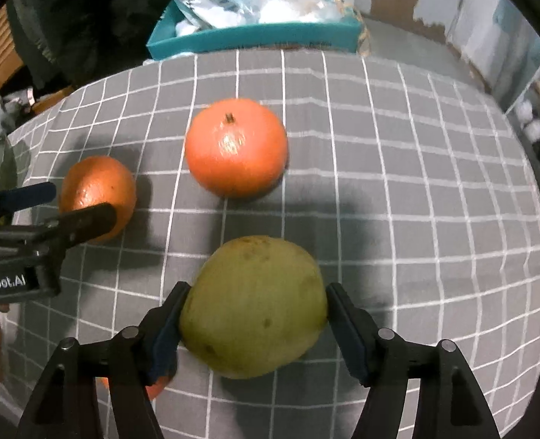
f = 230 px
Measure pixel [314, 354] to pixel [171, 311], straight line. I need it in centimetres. 9.4
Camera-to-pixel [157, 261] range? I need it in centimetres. 15.1
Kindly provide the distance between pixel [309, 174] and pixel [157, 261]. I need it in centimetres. 12.6
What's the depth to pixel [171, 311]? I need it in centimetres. 8.2
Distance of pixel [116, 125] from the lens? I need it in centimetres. 18.4
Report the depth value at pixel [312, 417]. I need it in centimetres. 10.7
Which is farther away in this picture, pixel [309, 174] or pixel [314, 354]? pixel [309, 174]
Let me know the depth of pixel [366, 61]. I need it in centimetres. 17.7
